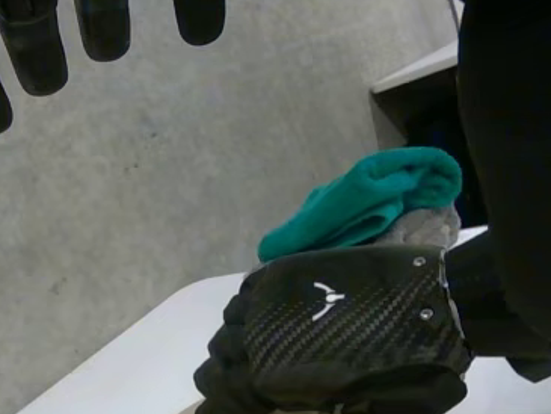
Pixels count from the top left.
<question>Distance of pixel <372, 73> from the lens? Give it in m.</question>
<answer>1.78 m.</answer>
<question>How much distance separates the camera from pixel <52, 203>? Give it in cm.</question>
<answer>78 cm.</answer>
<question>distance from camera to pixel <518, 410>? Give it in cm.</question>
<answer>37 cm.</answer>
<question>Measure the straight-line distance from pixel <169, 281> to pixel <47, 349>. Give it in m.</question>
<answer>0.25 m.</answer>
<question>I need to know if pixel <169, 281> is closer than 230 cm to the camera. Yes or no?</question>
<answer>Yes.</answer>
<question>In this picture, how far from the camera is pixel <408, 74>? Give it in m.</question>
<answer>1.73 m.</answer>
